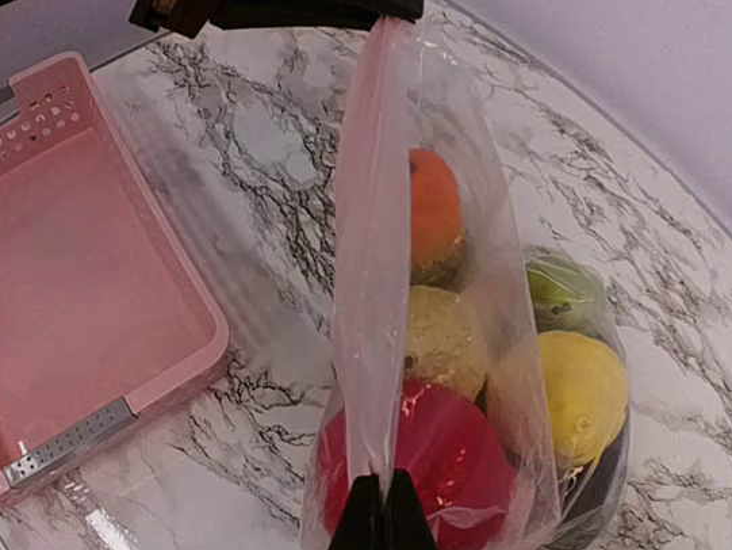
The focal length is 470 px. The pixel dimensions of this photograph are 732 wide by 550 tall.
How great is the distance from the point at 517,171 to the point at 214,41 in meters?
0.35

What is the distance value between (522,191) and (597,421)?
0.814 ft

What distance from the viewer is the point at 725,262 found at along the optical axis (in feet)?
1.39

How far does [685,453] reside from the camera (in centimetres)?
31.3

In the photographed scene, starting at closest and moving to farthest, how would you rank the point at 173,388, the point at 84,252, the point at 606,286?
the point at 173,388
the point at 84,252
the point at 606,286

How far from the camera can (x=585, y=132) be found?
470 millimetres

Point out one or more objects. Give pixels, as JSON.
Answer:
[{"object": "fake food", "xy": [440, 335]}, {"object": "zip-top bag", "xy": [368, 194]}, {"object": "yellow lemon", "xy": [575, 393]}, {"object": "red apple", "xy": [424, 461]}]

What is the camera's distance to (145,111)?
38.4 centimetres

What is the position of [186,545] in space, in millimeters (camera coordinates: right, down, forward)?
(-110, 166, 239)

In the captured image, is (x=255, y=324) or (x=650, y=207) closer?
(x=255, y=324)

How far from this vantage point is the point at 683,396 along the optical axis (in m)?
0.34

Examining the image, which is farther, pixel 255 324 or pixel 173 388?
pixel 255 324

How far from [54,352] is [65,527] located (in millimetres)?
120

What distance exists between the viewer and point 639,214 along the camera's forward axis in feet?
1.40

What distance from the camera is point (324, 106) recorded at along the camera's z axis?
41.8cm

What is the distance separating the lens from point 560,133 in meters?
0.46

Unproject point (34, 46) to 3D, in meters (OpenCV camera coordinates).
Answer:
(-0.371, -0.249, 0.384)

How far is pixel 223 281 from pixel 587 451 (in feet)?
0.85
